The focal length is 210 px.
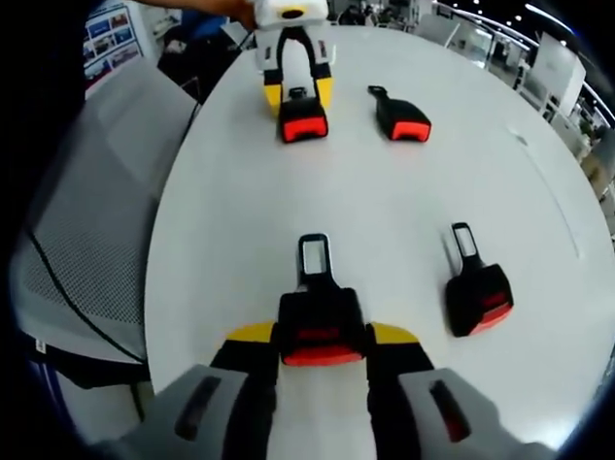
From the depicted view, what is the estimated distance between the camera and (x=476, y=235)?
135 mm

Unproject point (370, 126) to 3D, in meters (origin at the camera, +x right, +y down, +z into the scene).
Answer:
(0.073, -0.121, 0.210)

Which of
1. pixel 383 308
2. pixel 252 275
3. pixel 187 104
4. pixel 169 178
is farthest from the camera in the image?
pixel 187 104

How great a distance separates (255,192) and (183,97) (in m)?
0.303

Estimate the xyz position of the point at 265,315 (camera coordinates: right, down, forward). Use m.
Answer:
(-0.029, 0.059, 0.131)

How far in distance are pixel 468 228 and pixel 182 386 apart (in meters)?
0.205

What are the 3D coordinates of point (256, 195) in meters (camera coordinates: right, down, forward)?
(-0.046, -0.031, 0.179)

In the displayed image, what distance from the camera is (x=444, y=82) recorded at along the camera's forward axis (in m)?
0.286

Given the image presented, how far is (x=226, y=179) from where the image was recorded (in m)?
0.195

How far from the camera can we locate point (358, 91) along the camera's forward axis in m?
0.257

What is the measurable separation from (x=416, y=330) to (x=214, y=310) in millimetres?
147

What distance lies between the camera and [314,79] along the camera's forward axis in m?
0.200

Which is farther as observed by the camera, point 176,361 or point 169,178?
point 169,178

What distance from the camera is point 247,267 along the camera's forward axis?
0.489 feet

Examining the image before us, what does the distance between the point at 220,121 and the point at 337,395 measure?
1.146 feet

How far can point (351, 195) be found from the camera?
6.58 inches

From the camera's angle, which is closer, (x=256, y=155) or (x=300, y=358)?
(x=300, y=358)

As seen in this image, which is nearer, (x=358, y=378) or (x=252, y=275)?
(x=358, y=378)

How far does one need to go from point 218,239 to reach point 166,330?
0.317 feet

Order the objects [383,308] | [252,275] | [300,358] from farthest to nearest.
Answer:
1. [252,275]
2. [383,308]
3. [300,358]

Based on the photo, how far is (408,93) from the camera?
25.1 cm

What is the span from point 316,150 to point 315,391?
0.208 m

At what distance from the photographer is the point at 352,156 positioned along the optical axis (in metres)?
0.188
